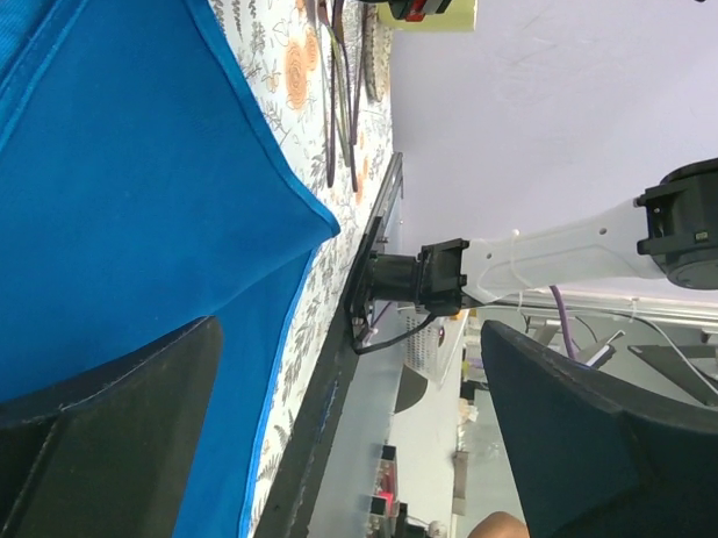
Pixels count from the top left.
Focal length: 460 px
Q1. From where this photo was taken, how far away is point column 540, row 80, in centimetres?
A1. 67.1 cm

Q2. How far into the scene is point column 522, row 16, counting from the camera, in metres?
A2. 0.625 m

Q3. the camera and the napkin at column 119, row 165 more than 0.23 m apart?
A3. no

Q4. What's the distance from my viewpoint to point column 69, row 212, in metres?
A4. 0.140 m

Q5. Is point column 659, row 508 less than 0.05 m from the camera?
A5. no

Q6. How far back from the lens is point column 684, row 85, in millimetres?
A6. 628 mm

